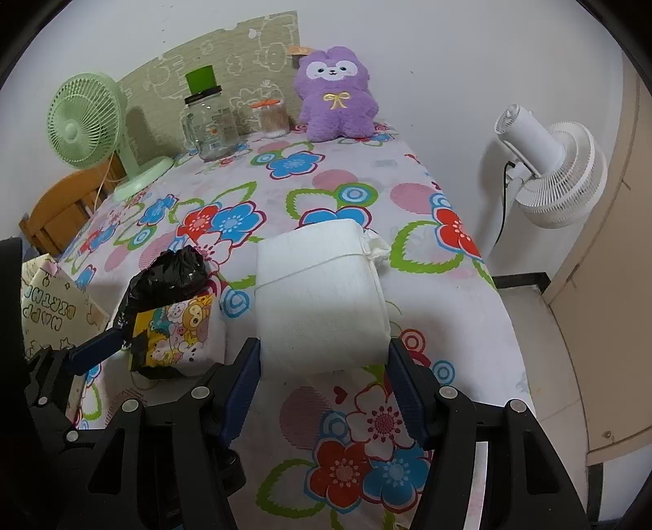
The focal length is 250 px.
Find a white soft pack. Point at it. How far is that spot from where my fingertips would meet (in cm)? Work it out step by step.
Where the fingertips would meet: at (325, 348), depth ≈ 12.9 cm
White soft pack: at (320, 302), depth ≈ 12.0 cm
Ahead = object depth - fingertip depth = 12.0 - 12.9 = -0.9 cm
Right of the fingertips ≈ -0.3 cm
Down from the fingertips ≈ -2.6 cm
Total distance = √(ahead² + right² + down²) = √((-0.9)² + (-0.3)² + (-2.6)²) = 2.8 cm
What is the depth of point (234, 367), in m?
0.09
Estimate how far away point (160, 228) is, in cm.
27.8
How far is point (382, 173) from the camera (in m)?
0.29
